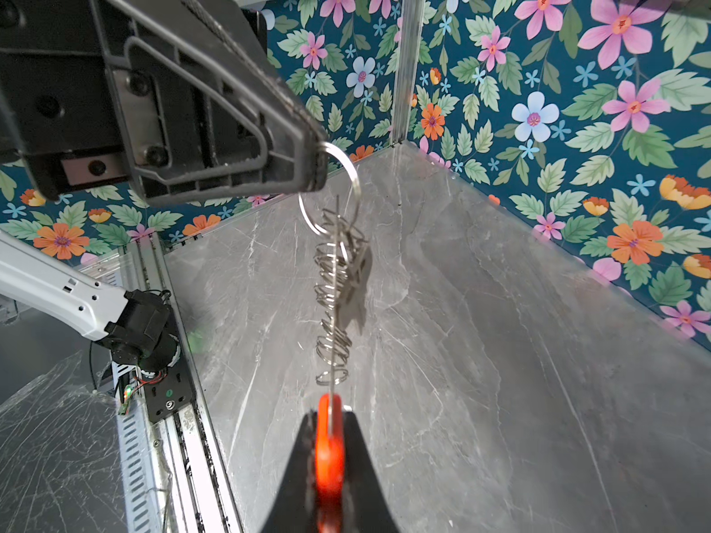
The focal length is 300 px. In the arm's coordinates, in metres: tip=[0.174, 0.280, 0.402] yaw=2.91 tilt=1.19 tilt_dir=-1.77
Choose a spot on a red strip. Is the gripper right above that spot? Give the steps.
Red strip: pixel (327, 449)
Spot straight below the gripper: (350, 512)
Offset right in the picture ≈ 0.002 m
Offset up in the picture ≈ -0.009 m (measured parallel to the ground, though from here the point appears above the landing spot)
Picture right, in the arm's axes = (cos(yaw), sin(yaw)) = (cos(2.91), sin(2.91)) = (-0.973, 0.230)
Picture up, in the arm's axes = (-sin(yaw), cos(yaw)) = (-0.230, -0.973)
Move = offset right × picture right + offset up × picture up = 0.002 × (-0.973, 0.230) + (-0.009) × (-0.230, -0.973) = (0.000, 0.009) m
New position = tip + move = (0.174, 0.280) + (0.000, 0.009) = (0.174, 0.289) m
Length of the move = √(0.000² + 0.009²) = 0.009 m
Lined up (within 0.02 m)? 0.009 < 0.02, so yes
